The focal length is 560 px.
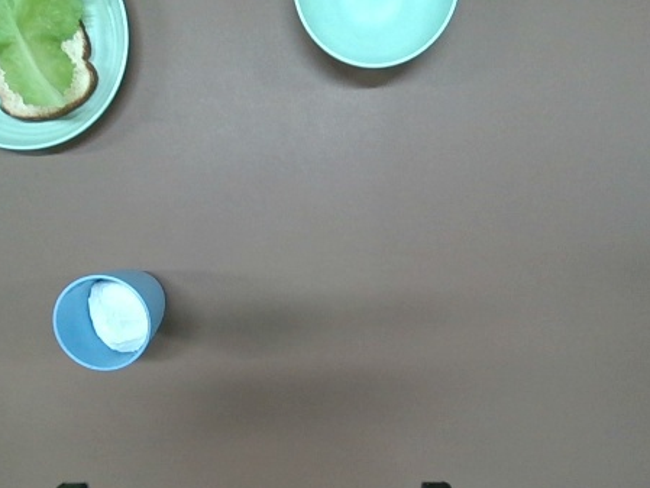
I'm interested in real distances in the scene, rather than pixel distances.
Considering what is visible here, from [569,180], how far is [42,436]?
578mm

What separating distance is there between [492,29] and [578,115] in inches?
4.39

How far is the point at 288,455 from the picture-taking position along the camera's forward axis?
1.840 feet

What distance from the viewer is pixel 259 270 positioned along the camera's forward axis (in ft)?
1.76

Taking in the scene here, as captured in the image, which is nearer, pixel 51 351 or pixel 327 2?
pixel 327 2

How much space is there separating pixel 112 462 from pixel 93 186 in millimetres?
282

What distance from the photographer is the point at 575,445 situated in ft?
1.89

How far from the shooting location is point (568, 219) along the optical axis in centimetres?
54.8

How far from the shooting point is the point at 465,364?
0.56m

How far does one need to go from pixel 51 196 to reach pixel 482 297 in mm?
424

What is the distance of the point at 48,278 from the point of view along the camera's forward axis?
1.731 feet

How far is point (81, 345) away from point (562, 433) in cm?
47.8

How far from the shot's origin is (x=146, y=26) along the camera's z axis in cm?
50.7

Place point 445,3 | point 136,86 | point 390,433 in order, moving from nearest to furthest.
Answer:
point 445,3 → point 136,86 → point 390,433

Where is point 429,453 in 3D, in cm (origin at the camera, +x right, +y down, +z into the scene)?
(10.7, 21.6, 56.9)

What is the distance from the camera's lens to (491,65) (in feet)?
1.73

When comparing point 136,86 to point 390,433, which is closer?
point 136,86

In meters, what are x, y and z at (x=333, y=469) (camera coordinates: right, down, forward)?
(0.009, 0.233, 0.565)

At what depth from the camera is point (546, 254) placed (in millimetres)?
551

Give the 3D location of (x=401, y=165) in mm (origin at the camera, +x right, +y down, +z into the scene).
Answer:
(70, -72, 534)

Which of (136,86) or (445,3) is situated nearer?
(445,3)

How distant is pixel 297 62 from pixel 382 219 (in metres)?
0.16

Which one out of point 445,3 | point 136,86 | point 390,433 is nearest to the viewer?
point 445,3
